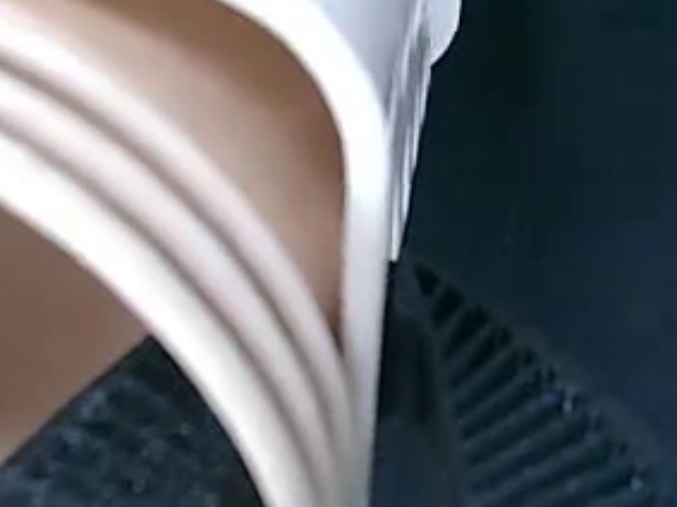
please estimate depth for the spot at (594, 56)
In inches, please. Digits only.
10.6
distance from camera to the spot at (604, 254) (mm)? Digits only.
277
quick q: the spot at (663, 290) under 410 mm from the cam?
Yes.
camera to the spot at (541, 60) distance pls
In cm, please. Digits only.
27.0
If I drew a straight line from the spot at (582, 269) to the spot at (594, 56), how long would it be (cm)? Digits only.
5.5
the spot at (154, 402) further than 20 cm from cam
No.
